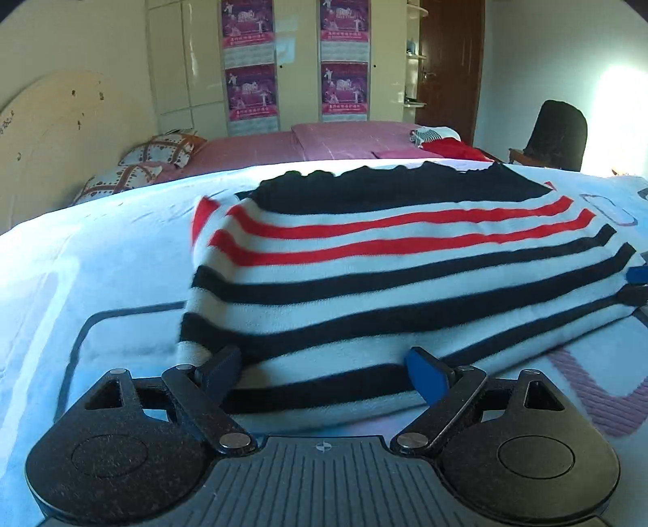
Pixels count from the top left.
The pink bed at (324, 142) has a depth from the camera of 1.37m.
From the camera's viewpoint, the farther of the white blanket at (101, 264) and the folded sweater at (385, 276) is the white blanket.
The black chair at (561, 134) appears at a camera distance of 1.80m.
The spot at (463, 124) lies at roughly 3.00m from the camera.
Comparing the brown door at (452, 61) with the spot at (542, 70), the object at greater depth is the brown door at (452, 61).
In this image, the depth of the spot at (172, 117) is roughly 2.00m.
